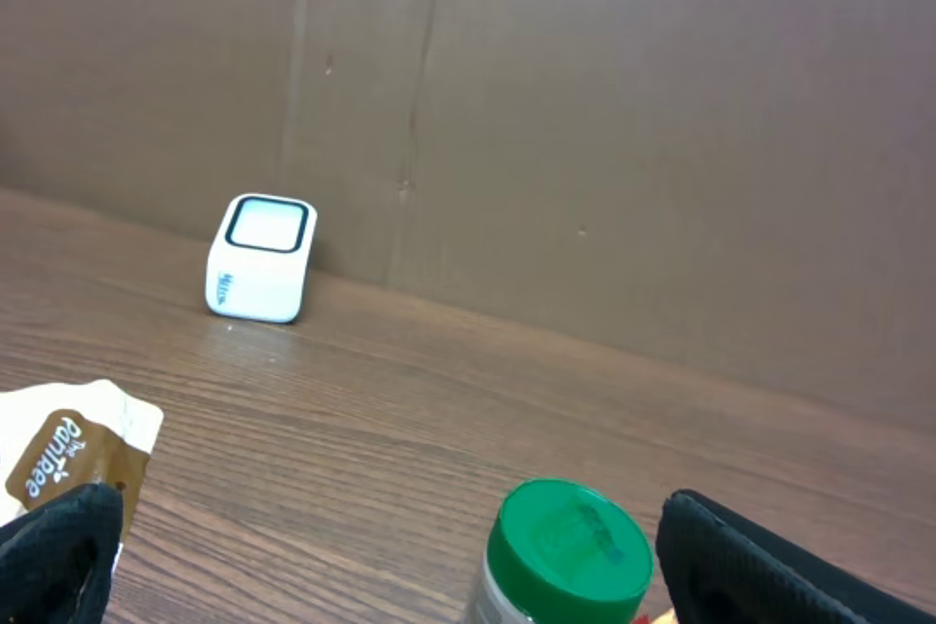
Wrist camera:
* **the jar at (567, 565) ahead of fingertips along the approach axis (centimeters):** 8.4
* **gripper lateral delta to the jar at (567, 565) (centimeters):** right: 6.7
